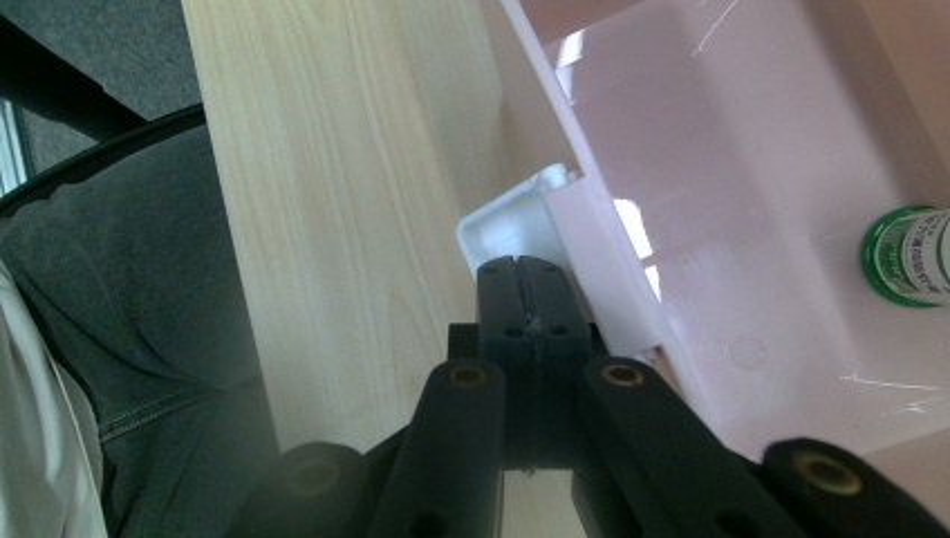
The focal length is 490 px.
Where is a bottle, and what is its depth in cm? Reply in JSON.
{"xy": [908, 256], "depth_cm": 16.8}
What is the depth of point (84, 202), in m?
0.32
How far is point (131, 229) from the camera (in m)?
0.31
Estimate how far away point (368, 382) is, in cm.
22.1
